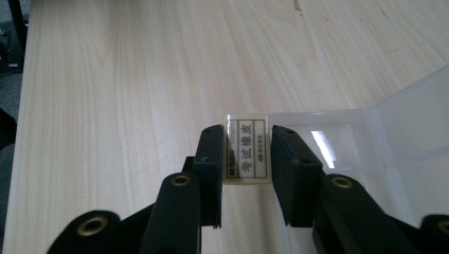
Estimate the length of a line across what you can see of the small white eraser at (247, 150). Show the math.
True span ≈ 3.1 cm
Endpoints: (247, 114), (247, 184)
Apparent span = 184 - 114 = 70 px
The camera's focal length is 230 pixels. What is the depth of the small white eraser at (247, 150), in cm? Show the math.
Depth = focal length * true span / apparent span = 230 * 3.1 / 70 = 10.2 cm
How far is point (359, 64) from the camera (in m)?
0.20
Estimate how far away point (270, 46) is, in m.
0.21
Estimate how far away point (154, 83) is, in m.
0.20
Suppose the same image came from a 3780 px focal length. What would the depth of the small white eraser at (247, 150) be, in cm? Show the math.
Depth = focal length * true span / apparent span = 3780 * 3.1 / 70 = 167.4 cm
